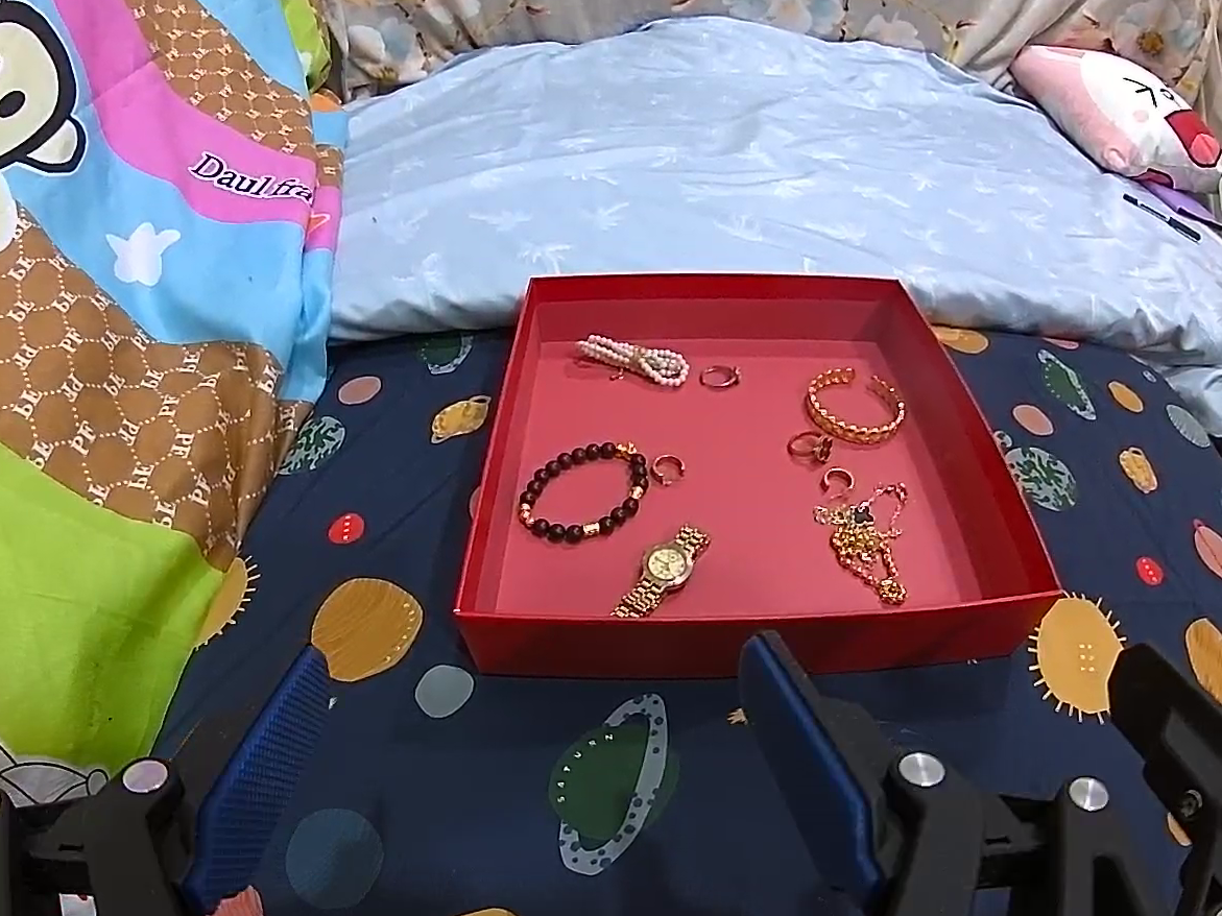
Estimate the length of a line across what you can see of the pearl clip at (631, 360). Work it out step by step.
True span ≈ 6.9 cm
Endpoints: (577, 349), (688, 373)
Span in pixels = sqrt((688 - 577)^2 + (373 - 349)^2) = 114 px
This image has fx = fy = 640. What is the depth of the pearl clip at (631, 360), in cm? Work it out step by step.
Depth = focal length * true span / span in pixels = 640 * 6.9 / 114 = 38.7 cm
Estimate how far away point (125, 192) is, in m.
0.38
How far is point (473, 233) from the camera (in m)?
0.46
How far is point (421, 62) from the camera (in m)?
0.97
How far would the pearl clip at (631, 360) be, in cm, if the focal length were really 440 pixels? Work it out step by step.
Depth = focal length * true span / span in pixels = 440 * 6.9 / 114 = 26.6 cm
